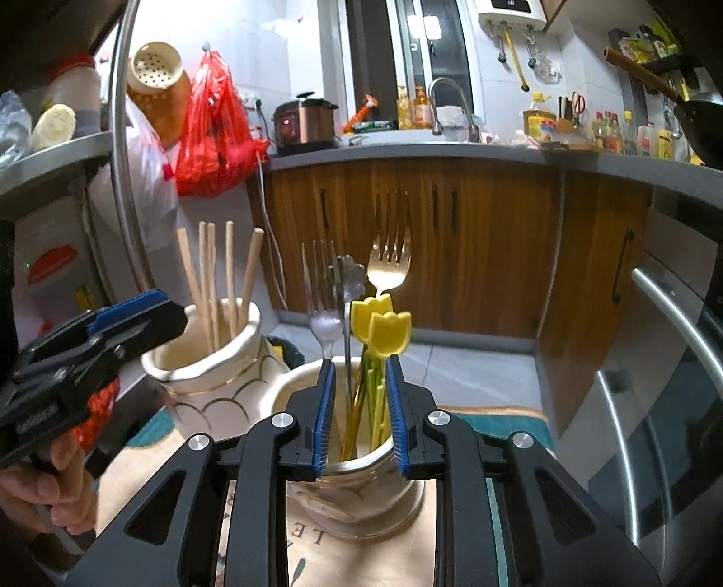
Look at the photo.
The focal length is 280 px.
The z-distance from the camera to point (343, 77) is 1.295 m.
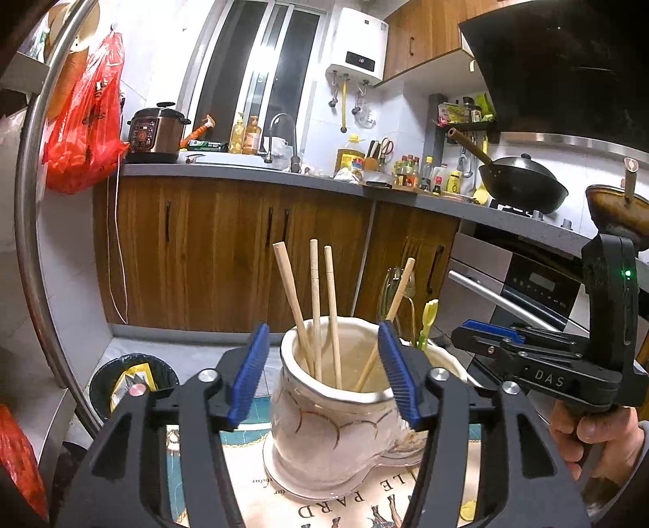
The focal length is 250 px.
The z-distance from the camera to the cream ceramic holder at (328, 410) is 0.117 m.
